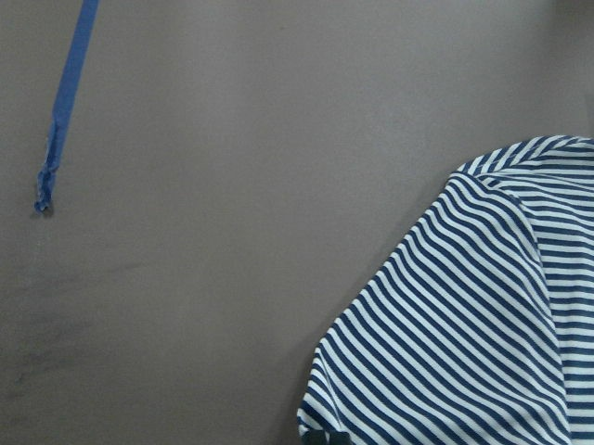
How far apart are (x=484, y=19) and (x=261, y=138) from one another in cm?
20.2

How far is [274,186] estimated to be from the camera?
0.230 metres

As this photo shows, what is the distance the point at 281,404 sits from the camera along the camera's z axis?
0.603 ft

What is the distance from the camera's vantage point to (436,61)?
0.289 m

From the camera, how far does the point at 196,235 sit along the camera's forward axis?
212mm

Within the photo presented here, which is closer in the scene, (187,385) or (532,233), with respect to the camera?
(187,385)

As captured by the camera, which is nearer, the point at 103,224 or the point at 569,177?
the point at 103,224

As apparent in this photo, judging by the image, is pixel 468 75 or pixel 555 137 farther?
pixel 468 75

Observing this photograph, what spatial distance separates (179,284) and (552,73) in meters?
0.286

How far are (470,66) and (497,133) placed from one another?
0.056m

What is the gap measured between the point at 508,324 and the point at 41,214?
231 millimetres

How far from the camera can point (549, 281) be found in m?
0.223

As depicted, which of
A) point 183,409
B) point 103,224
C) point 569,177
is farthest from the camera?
point 569,177

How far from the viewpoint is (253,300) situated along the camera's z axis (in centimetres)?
20.2

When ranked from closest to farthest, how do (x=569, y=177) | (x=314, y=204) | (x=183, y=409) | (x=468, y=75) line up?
1. (x=183, y=409)
2. (x=314, y=204)
3. (x=569, y=177)
4. (x=468, y=75)

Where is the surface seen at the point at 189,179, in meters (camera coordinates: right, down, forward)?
(-0.056, -0.024, 0.225)

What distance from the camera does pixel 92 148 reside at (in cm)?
22.6

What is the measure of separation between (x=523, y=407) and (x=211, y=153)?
0.195m

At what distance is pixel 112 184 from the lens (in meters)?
0.219

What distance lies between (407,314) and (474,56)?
19.6 centimetres

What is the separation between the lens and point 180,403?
17.9cm

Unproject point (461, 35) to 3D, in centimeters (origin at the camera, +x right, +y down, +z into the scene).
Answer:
(11.6, -13.4, 30.5)

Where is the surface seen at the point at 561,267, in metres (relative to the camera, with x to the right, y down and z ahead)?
(0.139, 0.022, 0.227)
